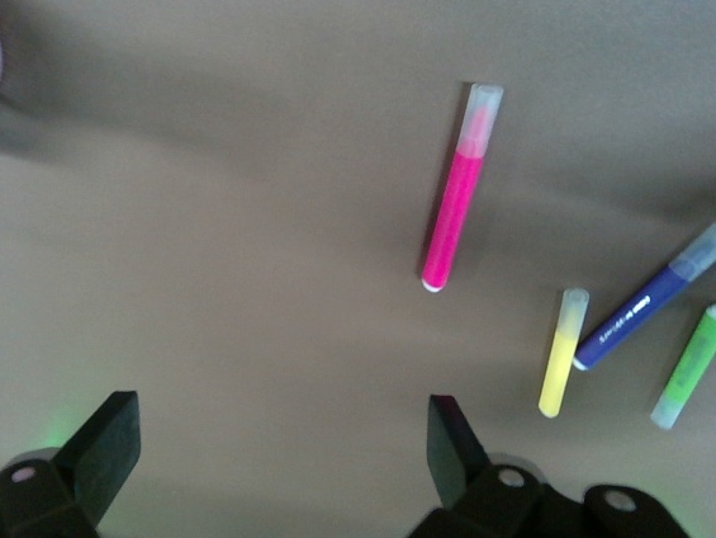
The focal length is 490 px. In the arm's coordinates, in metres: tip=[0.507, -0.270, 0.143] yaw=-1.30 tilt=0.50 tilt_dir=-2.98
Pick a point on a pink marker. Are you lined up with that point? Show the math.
Pink marker: pixel (485, 97)
Where the gripper would land: (309, 202)
Gap right in the image ≈ 0.090 m
Gap up in the image ≈ 0.065 m
Image right, in the arm's axes = (cos(yaw), sin(yaw)) = (cos(-1.30), sin(-1.30)) = (0.267, -0.964)
Image up, in the arm's axes = (-sin(yaw), cos(yaw)) = (0.964, 0.267)
Move = gap right · image right + gap up · image up = 0.090 · (0.267, -0.964) + 0.065 · (0.964, 0.267) = (0.087, -0.069) m
Target = tip + move = (0.507, -0.270) + (0.087, -0.069) = (0.594, -0.339) m
Length of the move = √(0.087² + (-0.069)²) = 0.111 m
Lined up (within 0.02 m)? 0.111 ≥ 0.02, so no
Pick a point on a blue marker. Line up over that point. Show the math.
Blue marker: pixel (697, 258)
Where the gripper would land: (309, 202)
Gap right in the image ≈ 0.233 m
Gap up in the image ≈ -0.034 m
Image right, in the arm's axes = (cos(yaw), sin(yaw)) = (cos(-1.30), sin(-1.30)) = (0.267, -0.964)
Image up, in the arm's axes = (-sin(yaw), cos(yaw)) = (0.964, 0.267)
Move = gap right · image right + gap up · image up = 0.233 · (0.267, -0.964) + (-0.034) · (0.964, 0.267) = (0.029, -0.234) m
Target = tip + move = (0.507, -0.270) + (0.029, -0.234) = (0.536, -0.504) m
Length of the move = √(0.029² + (-0.234)²) = 0.236 m
Lined up to begin with (within 0.02 m)? 0.236 ≥ 0.02, so no
